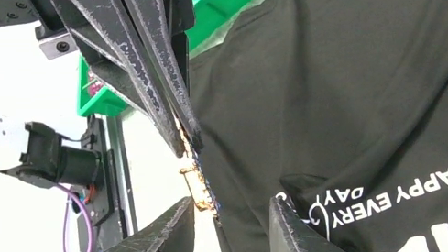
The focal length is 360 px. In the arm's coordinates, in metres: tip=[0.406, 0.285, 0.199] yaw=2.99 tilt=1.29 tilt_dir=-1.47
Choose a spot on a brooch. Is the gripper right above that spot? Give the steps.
Brooch: pixel (197, 186)
Where the gripper would land: (386, 238)
Offset right in the picture ≈ -0.010 m
Offset up in the picture ≈ 0.008 m
Picture right, in the arm's axes = (cos(yaw), sin(yaw)) = (cos(2.99), sin(2.99)) = (-0.989, 0.151)
Picture up, in the arm's axes = (-sin(yaw), cos(yaw)) = (-0.151, -0.989)
Move = offset right × picture right + offset up × picture up = -0.010 × (-0.989, 0.151) + 0.008 × (-0.151, -0.989) = (0.009, -0.009) m
New position = tip + move = (0.406, 0.285) + (0.009, -0.009) = (0.415, 0.276) m
Length of the move = √(0.009² + (-0.009)²) = 0.013 m
Lined up (within 0.02 m)? 0.013 < 0.02, so yes
